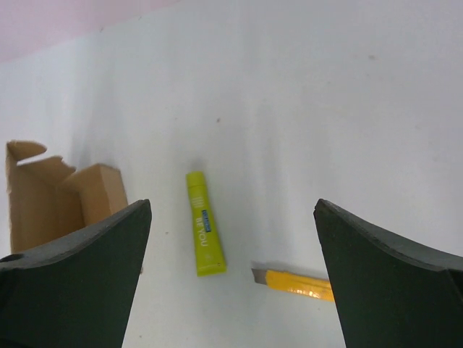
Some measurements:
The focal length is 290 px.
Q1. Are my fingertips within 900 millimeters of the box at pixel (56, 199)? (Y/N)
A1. Y

